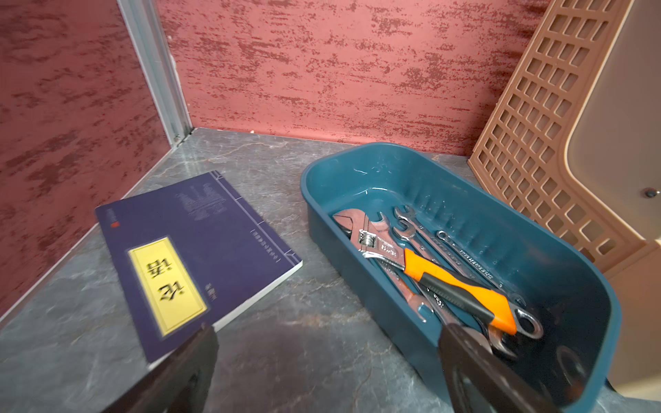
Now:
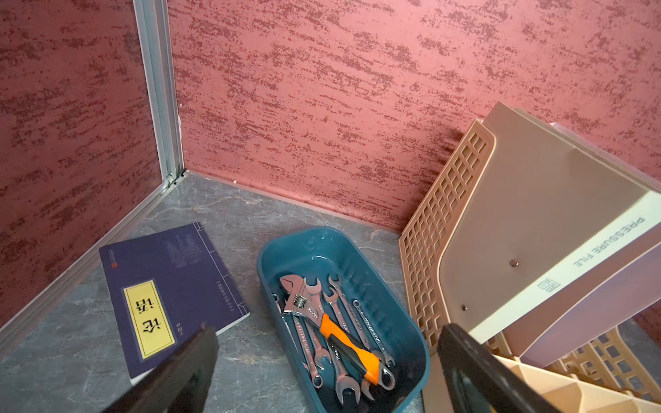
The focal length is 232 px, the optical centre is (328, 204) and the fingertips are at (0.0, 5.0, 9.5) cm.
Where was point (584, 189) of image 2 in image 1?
out of view
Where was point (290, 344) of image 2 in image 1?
[376, 290]
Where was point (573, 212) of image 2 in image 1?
out of view
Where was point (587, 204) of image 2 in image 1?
out of view
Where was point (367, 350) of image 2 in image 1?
[484, 287]
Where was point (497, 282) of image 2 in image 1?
out of view
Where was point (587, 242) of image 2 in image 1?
out of view
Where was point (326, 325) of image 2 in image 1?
[413, 262]
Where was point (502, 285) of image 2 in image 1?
out of view
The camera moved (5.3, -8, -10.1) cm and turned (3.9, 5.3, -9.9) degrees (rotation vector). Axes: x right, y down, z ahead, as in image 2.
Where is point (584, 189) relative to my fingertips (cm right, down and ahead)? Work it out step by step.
Same point in image 1: out of view, so can't triangulate
Estimated depth ≈ 20.2 cm
Right of the camera = (x − centre x) × depth / focal length = (584 − 328) × 20.2 / 232 = 22.3 cm
Down from the camera = (y − centre y) × depth / focal length = (189 − 204) × 20.2 / 232 = -1.3 cm
From the fingertips = (right, down, depth) − fingertips = (22.3, -1.3, 20.2) − (0.0, 5.0, 9.5) = (22.3, -6.3, 10.7) cm
Would the fingertips close on that exact spot? no
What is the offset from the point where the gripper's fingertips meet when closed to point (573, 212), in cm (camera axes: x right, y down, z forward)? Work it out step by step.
Same point in image 1: out of view, so can't triangulate
Estimated depth ≈ 20.5 cm
Right of the camera ≈ 21.8 cm
Down from the camera ≈ 0.7 cm
From the fingertips = (right, down, depth) − fingertips = (21.8, 0.7, 20.5) − (0.0, 5.0, 9.5) = (21.8, -4.3, 11.0) cm
Would the fingertips close on that exact spot? no
